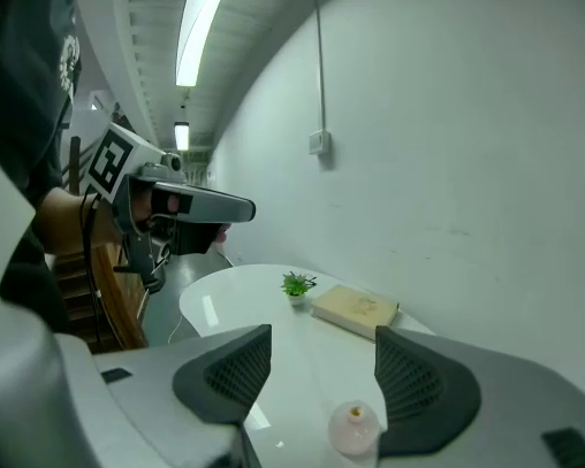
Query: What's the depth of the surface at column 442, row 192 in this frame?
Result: The surface at column 442, row 192 sits about 34.4 cm away.
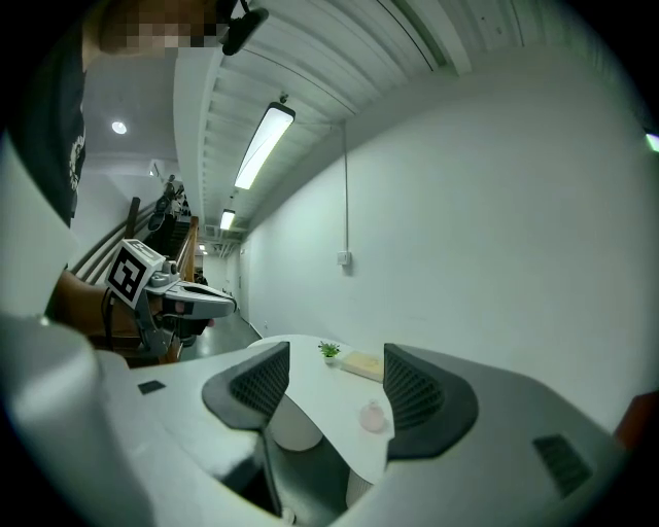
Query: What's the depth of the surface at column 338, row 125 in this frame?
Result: The surface at column 338, row 125 sits about 120.9 cm away.
